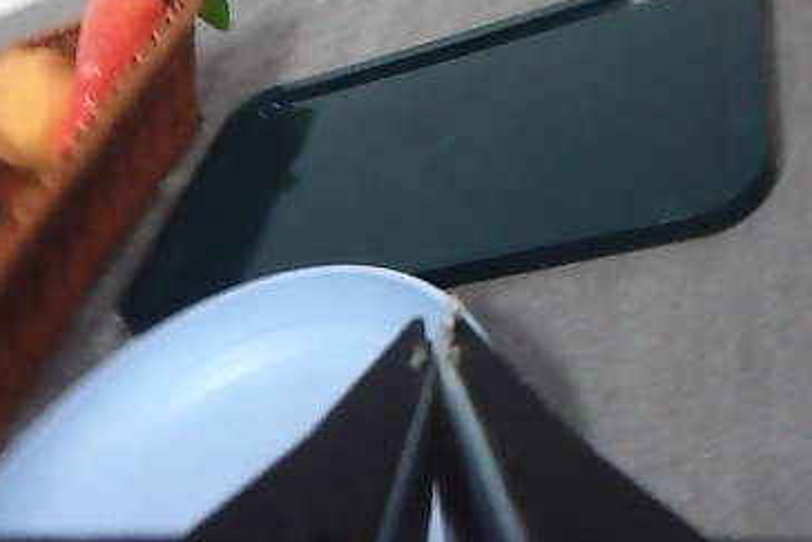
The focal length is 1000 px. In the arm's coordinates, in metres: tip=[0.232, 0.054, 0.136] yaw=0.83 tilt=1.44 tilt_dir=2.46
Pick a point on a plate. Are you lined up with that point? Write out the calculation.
Plate: pixel (186, 431)
Going straight down, the gripper lands: below the image
Gap right in the image ≈ -0.150 m
Gap up in the image ≈ 0.162 m
Image right, in the arm's axes = (cos(yaw), sin(yaw)) = (cos(0.83), sin(0.83)) = (0.675, 0.738)
Image up, in the arm's axes = (-sin(yaw), cos(yaw)) = (-0.738, 0.675)
Move = gap right × image right + gap up × image up = -0.150 × (0.675, 0.738) + 0.162 × (-0.738, 0.675) = (-0.221, -0.001) m
Target = tip + move = (0.232, 0.054) + (-0.221, -0.001) = (0.011, 0.053) m
Distance to move = √((-0.221)² + (-0.001)²) = 0.221 m
Lined up (within 0.02 m)? 0.221 ≥ 0.02, so no
